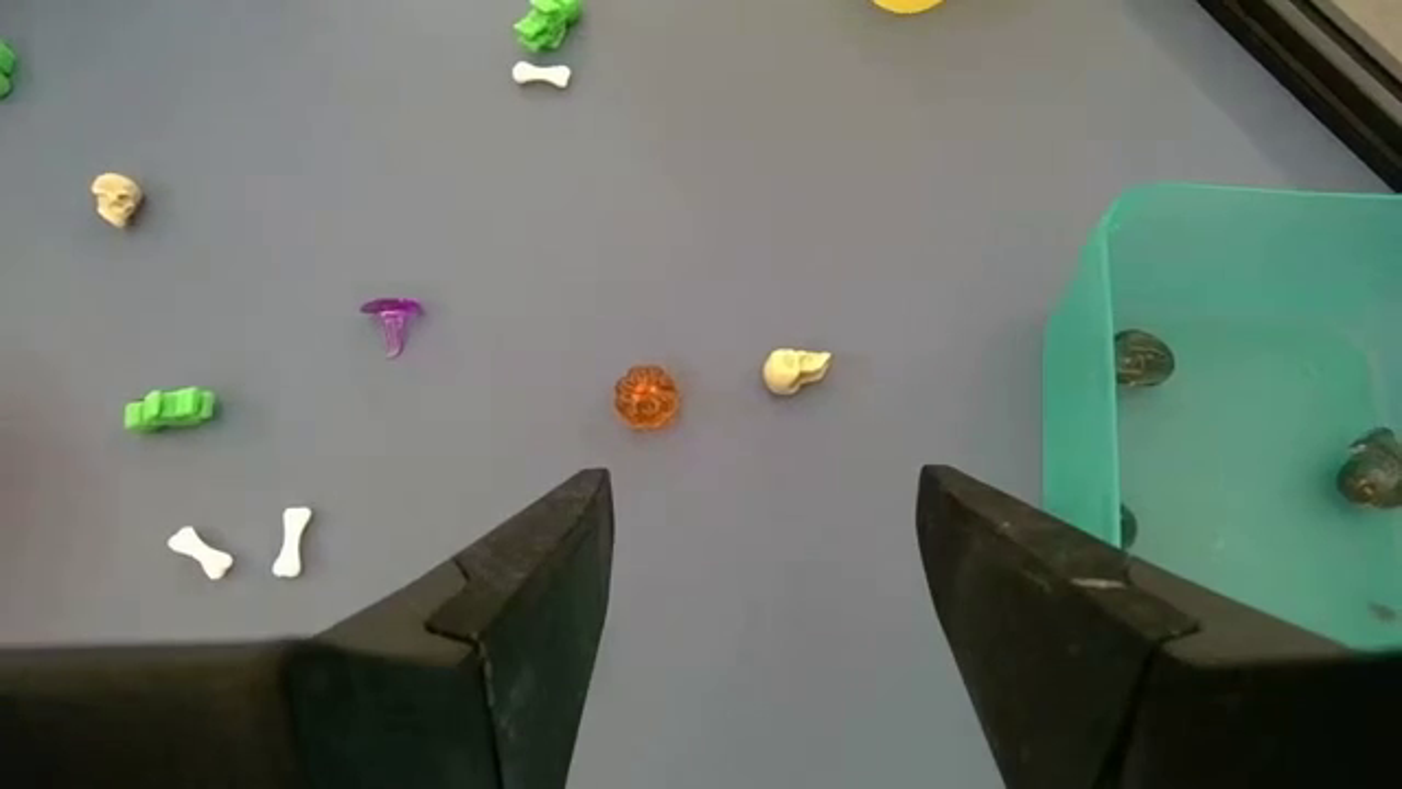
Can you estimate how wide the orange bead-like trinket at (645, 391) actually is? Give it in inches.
Maybe 0.9 in.
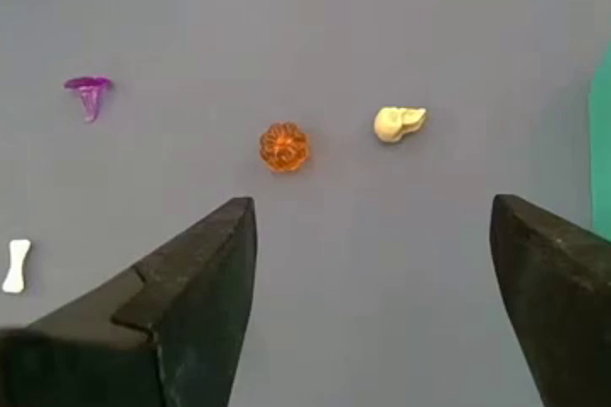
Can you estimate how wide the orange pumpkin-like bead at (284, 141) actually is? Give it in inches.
Maybe 0.9 in.
